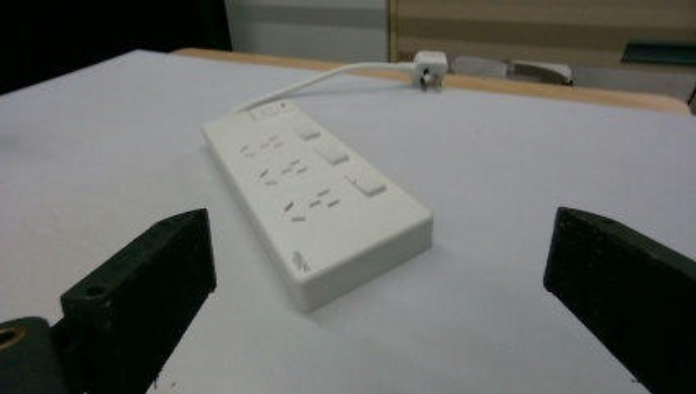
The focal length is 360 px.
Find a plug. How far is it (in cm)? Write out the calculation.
Location: (429, 61)
Edge pixels: (414, 71), (445, 71)
Span in pixels = 445 - 414 = 31 px
Physical span ~ 3.5 cm
Distance from the camera = focal length * physical span / span in pixels = 360 * 3.5 / 31 = 40.6 cm
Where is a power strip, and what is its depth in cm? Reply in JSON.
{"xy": [342, 225], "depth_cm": 19.8}
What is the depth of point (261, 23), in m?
1.722
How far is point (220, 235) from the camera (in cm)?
23.6
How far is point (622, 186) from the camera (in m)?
0.243
